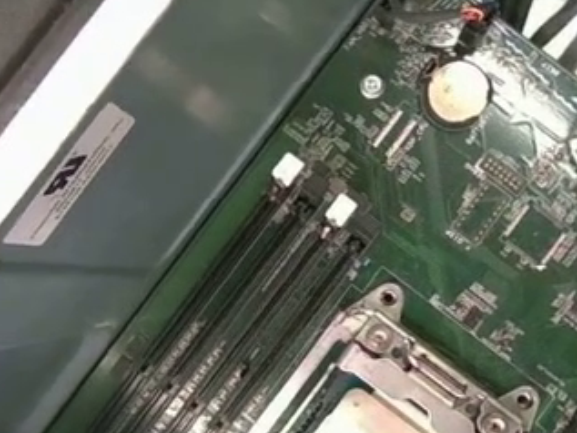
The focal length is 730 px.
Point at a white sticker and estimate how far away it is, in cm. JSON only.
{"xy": [68, 182], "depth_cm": 12.8}
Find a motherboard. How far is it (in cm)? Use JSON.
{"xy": [468, 302], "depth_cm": 23.7}
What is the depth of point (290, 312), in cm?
23.5
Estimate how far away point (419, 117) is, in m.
0.238
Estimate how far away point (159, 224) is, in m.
0.201
